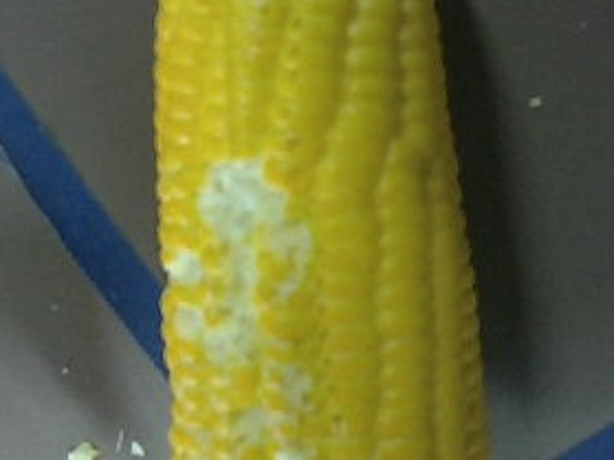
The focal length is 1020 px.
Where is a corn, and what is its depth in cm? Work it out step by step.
Pixel: (329, 439)
Opposite edges: (161, 212), (457, 191)
Apparent size = √((457 − 161)² + (212 − 191)²) = 297 px
True size ≈ 4.4 cm
Distance from the camera = focal length × true size / apparent size = 1020 × 4.4 / 297 = 15.1 cm
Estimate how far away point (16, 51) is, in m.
0.18
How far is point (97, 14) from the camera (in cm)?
17.7
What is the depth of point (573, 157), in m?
0.18
